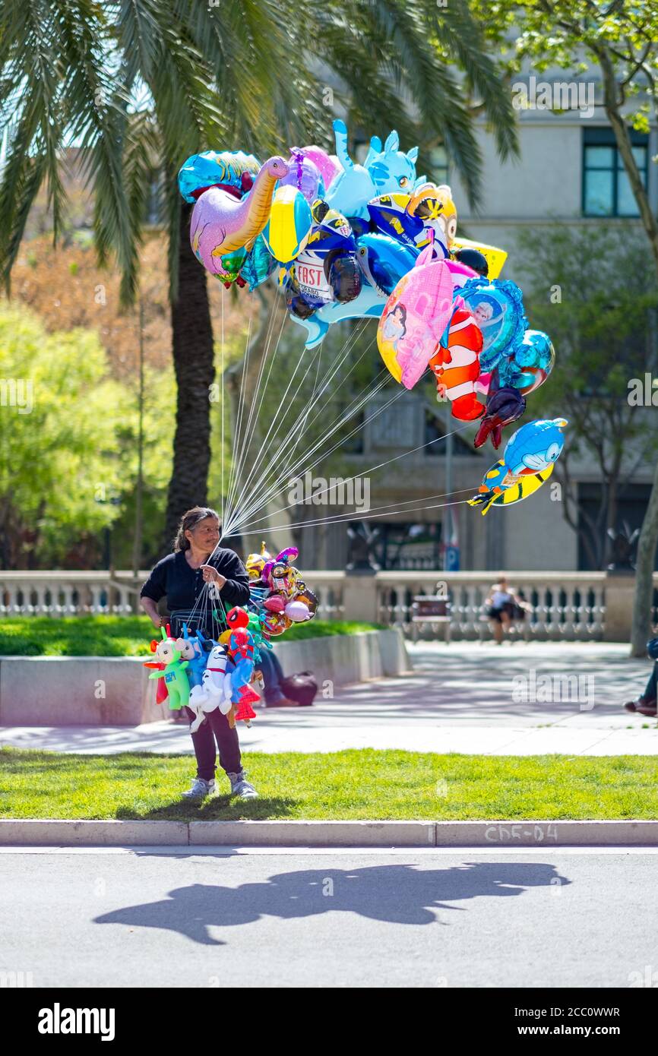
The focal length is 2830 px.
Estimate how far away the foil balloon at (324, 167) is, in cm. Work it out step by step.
Opposite edges: (291, 148), (330, 184)
Real size: about 36.2 cm
Size in the image = sqrt((330 - 291)^2 + (184 - 148)^2) = 53 px
Distance from the camera = focal length * real size / size in the image = 2830 * 36.2 / 53 = 1932.9 cm
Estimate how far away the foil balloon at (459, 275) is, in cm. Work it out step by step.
Opposite edges: (451, 260), (460, 287)
Real size: about 19.0 cm
Size in the image = sqrt((460 - 451)^2 + (287 - 260)^2) = 28 px
Distance from the camera = focal length * real size / size in the image = 2830 * 19.0 / 28 = 1920.4 cm
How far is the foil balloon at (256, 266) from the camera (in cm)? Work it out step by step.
Opposite edges: (260, 233), (250, 291)
Real size: about 41.4 cm
Size in the image = sqrt((260 - 250)^2 + (291 - 233)^2) = 59 px
Distance from the camera = focal length * real size / size in the image = 2830 * 41.4 / 59 = 1985.8 cm
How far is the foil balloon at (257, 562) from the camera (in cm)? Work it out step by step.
Opposite edges: (266, 545), (248, 580)
Real size: about 28.7 cm
Size in the image = sqrt((266 - 248)^2 + (580 - 545)^2) = 39 px
Distance from the camera = focal length * real size / size in the image = 2830 * 28.7 / 39 = 2082.6 cm
